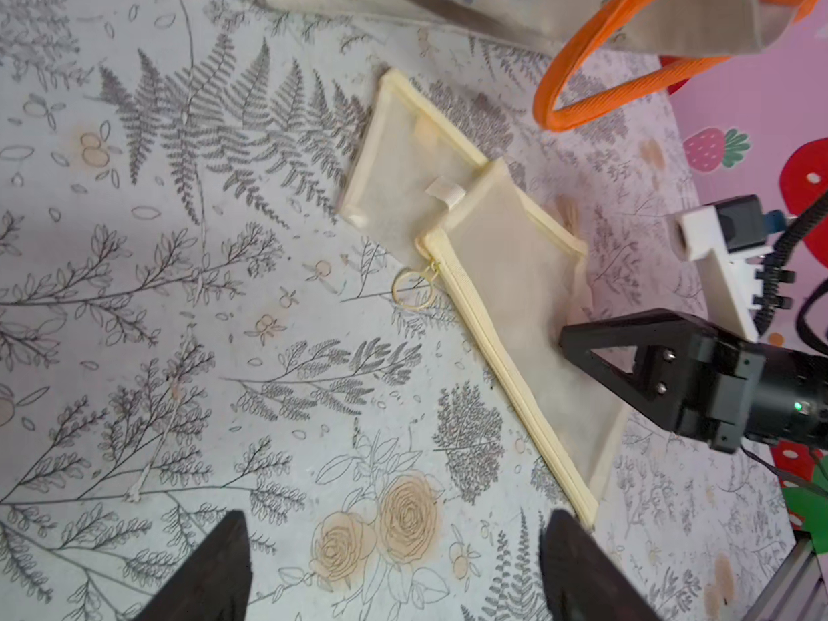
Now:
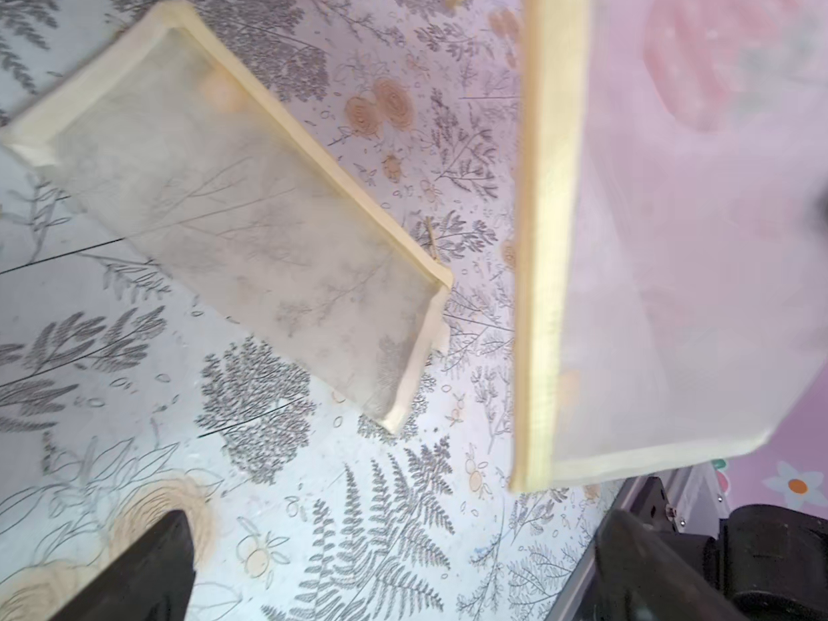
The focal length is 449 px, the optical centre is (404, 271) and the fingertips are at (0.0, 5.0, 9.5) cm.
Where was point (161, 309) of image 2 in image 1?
[419, 346]
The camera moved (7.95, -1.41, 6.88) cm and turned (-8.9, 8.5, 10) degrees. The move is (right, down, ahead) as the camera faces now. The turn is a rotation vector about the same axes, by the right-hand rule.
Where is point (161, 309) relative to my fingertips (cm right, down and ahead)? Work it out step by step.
Match in image 1: (419, 346)
Lens distortion: small
Without the rotation = (419, 346) rotated by (8.9, -8.5, -10) degrees = (359, 278)
Disparity in x = 359 - 161 = 198 px
Pixels from centre = 359 - 404 = -45 px
Depth = (focal length × move right - pixels from centre × move ahead) / disparity = (449 × 7.95 - (-45) × 6.88) / 198 = (3569.55 - (-309.6)) / 198 = 3879.15 / 198 = 19.6 cm
Right of the camera ≈ -10.6 cm
Down from the camera ≈ 1.5 cm
Offset = (right, down, depth) - fingertips = (-10.6, 1.5, 19.6) - (0.0, 5.0, 9.5) = (-10.6, -3.5, 10.1) cm
Is that point where the fingertips would close? no
